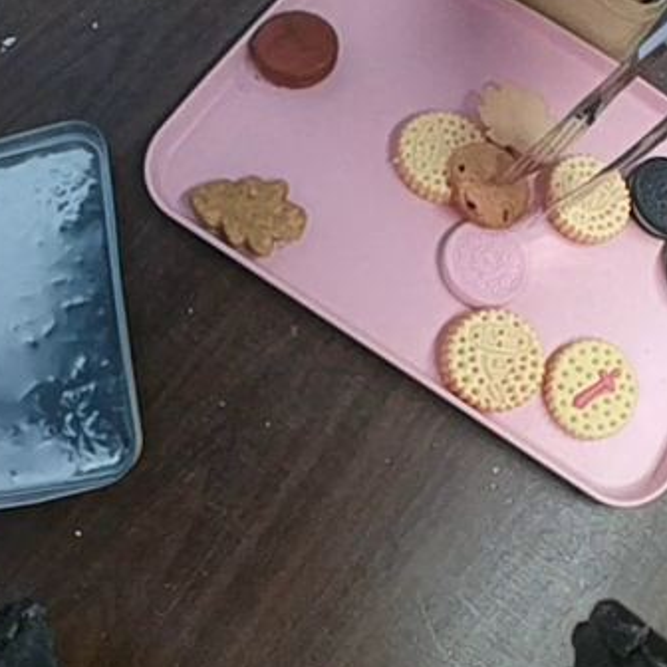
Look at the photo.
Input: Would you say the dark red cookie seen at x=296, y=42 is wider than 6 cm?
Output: No
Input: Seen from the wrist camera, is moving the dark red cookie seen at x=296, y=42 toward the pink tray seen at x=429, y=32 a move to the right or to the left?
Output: Right
